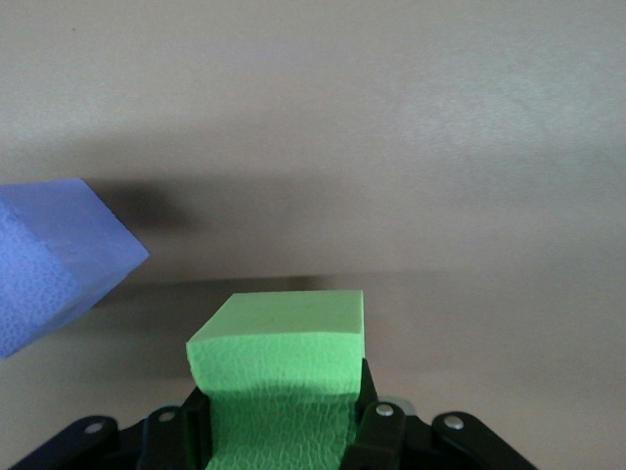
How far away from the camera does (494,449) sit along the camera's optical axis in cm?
9.5

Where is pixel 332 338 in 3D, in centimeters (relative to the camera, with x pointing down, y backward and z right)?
(3.3, -12.2, 0.5)

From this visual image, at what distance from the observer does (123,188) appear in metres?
0.22

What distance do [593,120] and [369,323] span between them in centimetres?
16.0

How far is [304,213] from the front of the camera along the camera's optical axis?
21.4 cm

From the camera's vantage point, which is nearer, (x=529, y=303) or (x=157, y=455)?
(x=157, y=455)

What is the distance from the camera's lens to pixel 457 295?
0.712ft

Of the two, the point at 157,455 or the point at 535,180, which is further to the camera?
the point at 535,180

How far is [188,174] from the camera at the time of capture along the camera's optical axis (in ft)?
0.70

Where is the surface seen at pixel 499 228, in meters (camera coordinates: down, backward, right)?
(-0.004, -0.208, 0.101)

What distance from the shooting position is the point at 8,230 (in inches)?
6.36

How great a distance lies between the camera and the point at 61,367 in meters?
0.24

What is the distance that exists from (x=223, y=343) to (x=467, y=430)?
7.6 cm

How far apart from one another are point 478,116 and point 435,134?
0.078 feet

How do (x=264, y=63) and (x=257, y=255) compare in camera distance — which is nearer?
(x=264, y=63)

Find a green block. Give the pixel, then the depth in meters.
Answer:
(278, 356), 0.122 meters

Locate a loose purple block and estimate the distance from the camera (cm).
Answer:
[49, 265], 16.4 cm

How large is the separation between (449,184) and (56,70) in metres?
0.23

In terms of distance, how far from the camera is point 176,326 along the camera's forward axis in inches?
9.18
